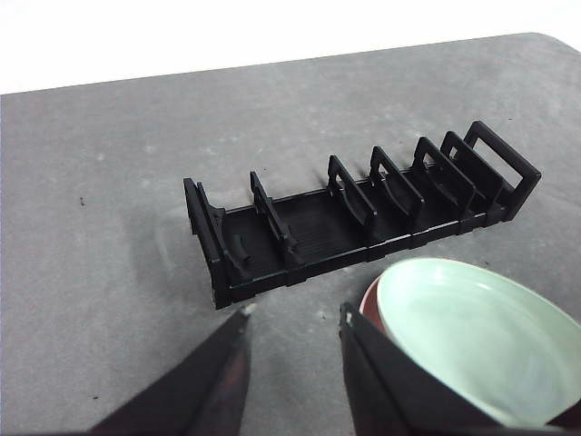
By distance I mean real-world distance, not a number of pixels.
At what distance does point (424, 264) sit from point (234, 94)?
44.7 centimetres

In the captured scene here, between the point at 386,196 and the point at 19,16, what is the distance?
57.2 centimetres

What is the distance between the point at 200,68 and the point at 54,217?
38.9cm

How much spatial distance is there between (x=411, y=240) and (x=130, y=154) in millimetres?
392

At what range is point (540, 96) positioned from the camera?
2.594 ft

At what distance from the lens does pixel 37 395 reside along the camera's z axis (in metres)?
0.349

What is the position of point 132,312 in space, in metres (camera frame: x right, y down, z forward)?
(-0.164, 0.092, 0.410)

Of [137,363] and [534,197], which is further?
[534,197]

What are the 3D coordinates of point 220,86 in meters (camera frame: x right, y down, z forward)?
(-0.133, -0.228, 0.712)

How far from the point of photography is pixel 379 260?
0.485 meters

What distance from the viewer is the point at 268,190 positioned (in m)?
0.549

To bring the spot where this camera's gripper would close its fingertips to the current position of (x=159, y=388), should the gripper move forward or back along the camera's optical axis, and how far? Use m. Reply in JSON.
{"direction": "back", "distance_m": 0.044}

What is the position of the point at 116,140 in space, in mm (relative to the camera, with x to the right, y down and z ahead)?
(-256, -111, 588)

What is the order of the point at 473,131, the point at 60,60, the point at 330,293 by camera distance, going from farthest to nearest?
the point at 60,60, the point at 473,131, the point at 330,293

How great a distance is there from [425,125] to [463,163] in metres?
0.175

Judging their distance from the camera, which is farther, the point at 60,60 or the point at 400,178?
the point at 60,60

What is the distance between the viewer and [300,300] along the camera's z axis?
43.7cm

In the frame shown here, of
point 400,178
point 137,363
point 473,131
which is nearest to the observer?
point 137,363

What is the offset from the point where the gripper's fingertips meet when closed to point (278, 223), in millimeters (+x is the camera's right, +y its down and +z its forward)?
(-20, -25, 283)

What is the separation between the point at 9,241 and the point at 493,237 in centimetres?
57.0

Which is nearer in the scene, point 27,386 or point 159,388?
point 159,388

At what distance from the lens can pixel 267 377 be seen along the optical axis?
1.243 ft

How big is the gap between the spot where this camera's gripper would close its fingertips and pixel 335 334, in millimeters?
305

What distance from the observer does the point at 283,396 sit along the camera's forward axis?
0.369m

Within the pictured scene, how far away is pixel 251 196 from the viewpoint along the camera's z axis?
0.538 meters

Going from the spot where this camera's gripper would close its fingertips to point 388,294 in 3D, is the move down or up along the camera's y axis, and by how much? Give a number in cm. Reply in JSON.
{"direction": "down", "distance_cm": 4.4}

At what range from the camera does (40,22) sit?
1.956 feet
